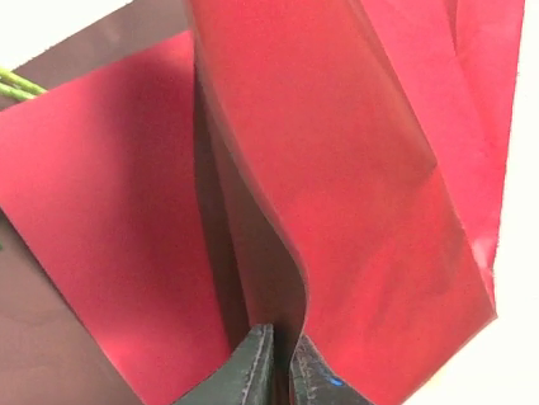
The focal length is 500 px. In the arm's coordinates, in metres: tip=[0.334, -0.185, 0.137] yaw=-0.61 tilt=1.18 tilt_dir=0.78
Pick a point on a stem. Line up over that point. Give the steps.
Stem: pixel (24, 83)
Going straight down, the gripper lands at: (189, 370)
Error right in the picture ≈ -0.093 m
Error up in the picture ≈ 0.137 m
Picture right, in the arm's axes = (cos(yaw), sin(yaw)) = (cos(-0.61), sin(-0.61)) = (0.820, -0.573)
Picture up, in the arm's axes = (-sin(yaw), cos(yaw)) = (0.573, 0.820)
Move = error right * picture right + error up * picture up = -0.093 * (0.820, -0.573) + 0.137 * (0.573, 0.820) = (0.002, 0.166) m
Goal = tip + move = (0.334, -0.185) + (0.002, 0.166) = (0.336, -0.019) m
Distance to move = sqrt(0.002^2 + 0.166^2) = 0.166 m
Lined up to begin with (within 0.02 m)? 0.166 >= 0.02, so no
